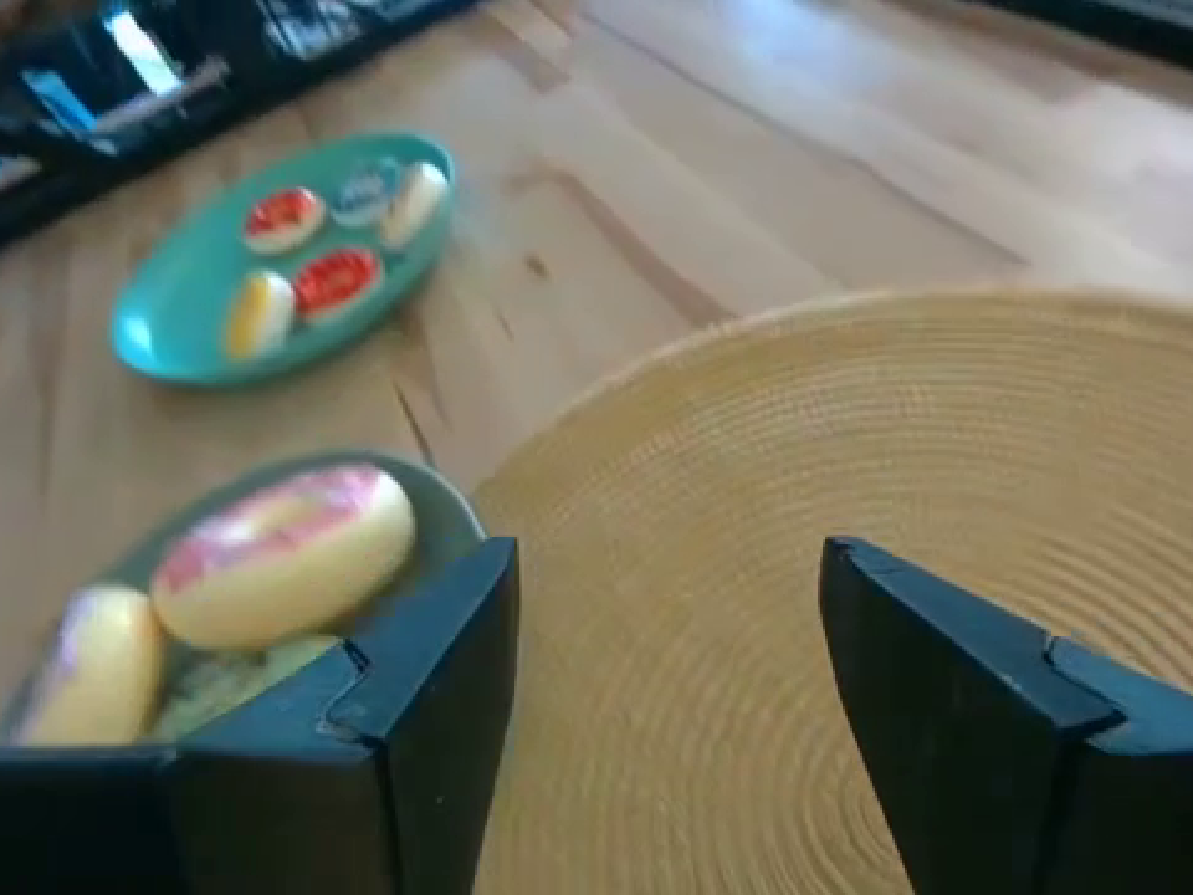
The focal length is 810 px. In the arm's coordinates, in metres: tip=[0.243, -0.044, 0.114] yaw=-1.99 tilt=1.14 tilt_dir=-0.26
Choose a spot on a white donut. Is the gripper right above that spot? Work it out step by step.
White donut: at (297, 555)
Spot straight below the gripper: (822, 844)
Gap right in the picture ≈ -0.130 m
Gap up in the picture ≈ 0.075 m
Picture right, in the arm's axes = (cos(yaw), sin(yaw)) = (cos(-1.99), sin(-1.99)) = (-0.407, -0.913)
Picture up, in the arm's axes = (-sin(yaw), cos(yaw)) = (0.913, -0.407)
Move = gap right * picture right + gap up * picture up = -0.130 * (-0.407, -0.913) + 0.075 * (0.913, -0.407) = (0.121, 0.088) m
New position = tip + move = (0.243, -0.044) + (0.121, 0.088) = (0.364, 0.044) m
Distance to move = sqrt(0.121^2 + 0.088^2) = 0.150 m
Lined up (within 0.02 m)? 0.150 >= 0.02, so no
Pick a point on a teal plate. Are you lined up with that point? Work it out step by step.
Teal plate: at (175, 302)
Spot straight below the gripper: (822, 844)
Gap right in the picture ≈ -0.300 m
Gap up in the picture ≈ 0.301 m
Picture right, in the arm's axes = (cos(yaw), sin(yaw)) = (cos(-1.99), sin(-1.99)) = (-0.407, -0.913)
Picture up, in the arm's axes = (-sin(yaw), cos(yaw)) = (0.913, -0.407)
Move = gap right * picture right + gap up * picture up = -0.300 * (-0.407, -0.913) + 0.301 * (0.913, -0.407) = (0.397, 0.151) m
New position = tip + move = (0.243, -0.044) + (0.397, 0.151) = (0.640, 0.107) m
Distance to move = sqrt(0.397^2 + 0.151^2) = 0.425 m
Lined up (within 0.02 m)? 0.425 >= 0.02, so no
